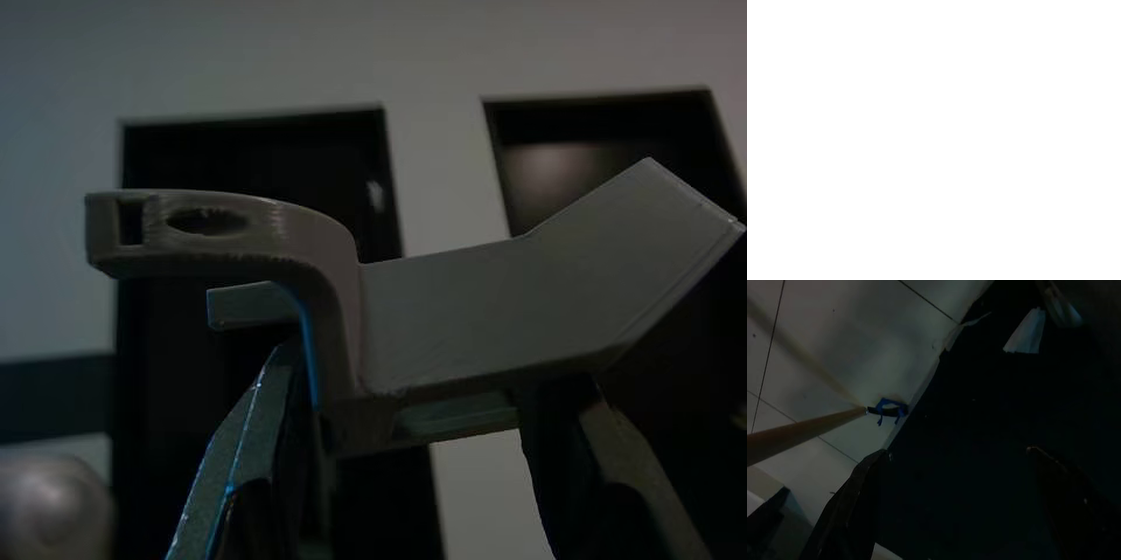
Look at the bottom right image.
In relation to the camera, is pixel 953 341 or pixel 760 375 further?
pixel 760 375

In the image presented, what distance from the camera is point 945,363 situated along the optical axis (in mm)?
388

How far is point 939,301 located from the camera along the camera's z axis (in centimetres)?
34.7

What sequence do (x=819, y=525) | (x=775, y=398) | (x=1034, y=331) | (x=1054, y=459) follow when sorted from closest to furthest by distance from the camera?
1. (x=819, y=525)
2. (x=1054, y=459)
3. (x=1034, y=331)
4. (x=775, y=398)

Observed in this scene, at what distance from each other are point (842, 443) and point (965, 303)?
38.3 centimetres

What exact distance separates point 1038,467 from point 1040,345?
0.963 feet

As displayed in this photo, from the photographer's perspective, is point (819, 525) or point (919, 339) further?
point (919, 339)

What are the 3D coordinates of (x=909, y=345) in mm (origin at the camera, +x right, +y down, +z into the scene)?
(-44, -121, 390)

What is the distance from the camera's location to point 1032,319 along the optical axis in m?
0.33

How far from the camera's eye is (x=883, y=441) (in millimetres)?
495

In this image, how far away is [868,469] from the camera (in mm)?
85

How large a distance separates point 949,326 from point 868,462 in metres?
0.32

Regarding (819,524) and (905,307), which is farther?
(905,307)

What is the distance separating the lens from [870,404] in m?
0.46

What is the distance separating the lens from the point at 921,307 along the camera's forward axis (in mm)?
357

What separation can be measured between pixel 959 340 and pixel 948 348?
22 millimetres

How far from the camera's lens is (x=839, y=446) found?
20.99 inches

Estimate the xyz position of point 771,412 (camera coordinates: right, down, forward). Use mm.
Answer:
(-365, -15, 525)

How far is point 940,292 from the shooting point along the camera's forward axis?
0.34m

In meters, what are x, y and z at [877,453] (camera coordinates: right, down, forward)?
(-0.024, 0.014, 0.098)

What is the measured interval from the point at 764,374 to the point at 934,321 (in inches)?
14.67

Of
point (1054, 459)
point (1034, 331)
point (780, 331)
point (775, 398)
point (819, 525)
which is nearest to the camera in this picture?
point (819, 525)

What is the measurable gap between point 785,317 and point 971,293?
323 millimetres
